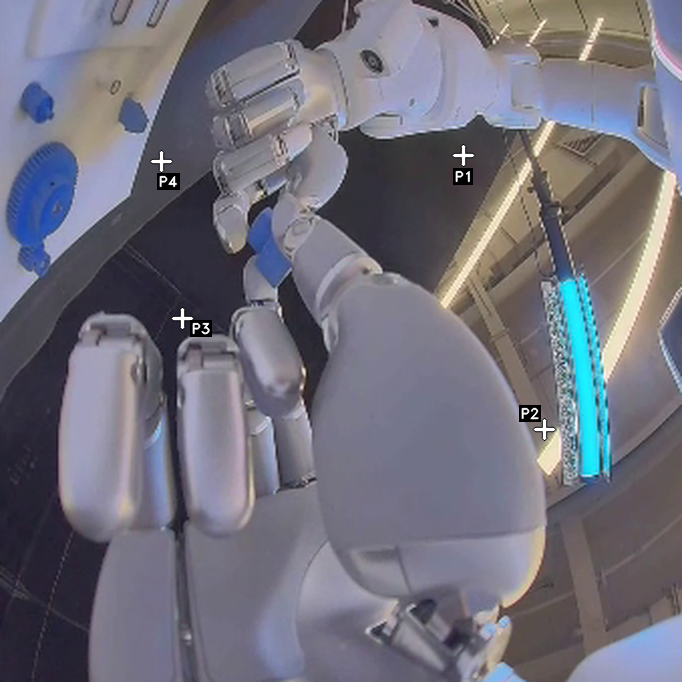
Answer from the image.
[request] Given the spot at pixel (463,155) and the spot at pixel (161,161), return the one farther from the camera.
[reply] the spot at pixel (463,155)
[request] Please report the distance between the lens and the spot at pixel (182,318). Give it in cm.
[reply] 77.9 cm
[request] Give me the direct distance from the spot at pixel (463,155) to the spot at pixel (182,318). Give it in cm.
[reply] 137.0 cm
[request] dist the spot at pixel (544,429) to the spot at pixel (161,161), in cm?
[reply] 252.5 cm
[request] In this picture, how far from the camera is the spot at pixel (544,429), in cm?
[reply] 179.3 cm
